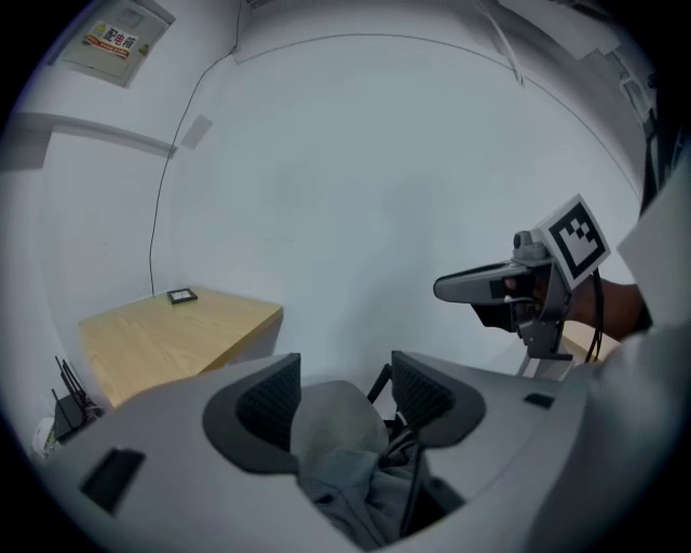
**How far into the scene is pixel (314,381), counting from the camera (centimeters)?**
Looks like 72.8 cm.

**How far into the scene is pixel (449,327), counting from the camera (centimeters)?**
Looks like 57.7 cm.

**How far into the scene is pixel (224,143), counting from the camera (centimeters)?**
Looks like 54.9 cm.

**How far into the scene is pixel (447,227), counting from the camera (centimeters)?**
Looks like 51.4 cm.

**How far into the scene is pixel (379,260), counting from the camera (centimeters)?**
Looks like 57.6 cm.

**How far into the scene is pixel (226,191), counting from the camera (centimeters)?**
Looks like 60.1 cm.

